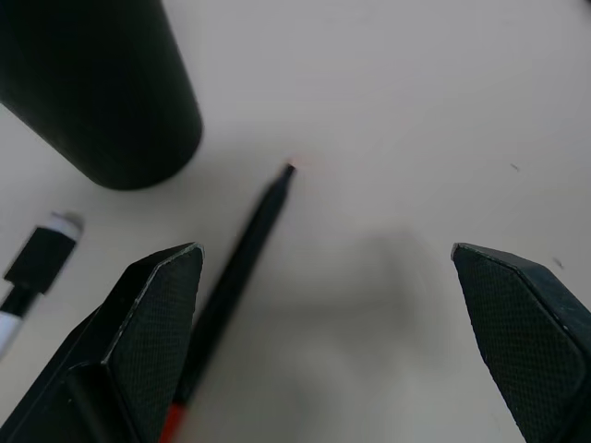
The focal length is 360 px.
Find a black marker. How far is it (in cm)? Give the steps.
Location: (242, 269)
Edges: (210, 295), (234, 307)
Apparent span = √((234 − 210)² + (307 − 295)²) = 27 px
Real span ≈ 1.0 cm
Depth = focal length × real span ÷ apparent span = 360 × 1.0 ÷ 27 = 13.3 cm
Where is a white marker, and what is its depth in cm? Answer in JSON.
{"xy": [33, 269], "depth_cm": 14.0}
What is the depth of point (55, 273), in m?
0.144
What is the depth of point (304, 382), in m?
0.118
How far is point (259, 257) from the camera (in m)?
0.144
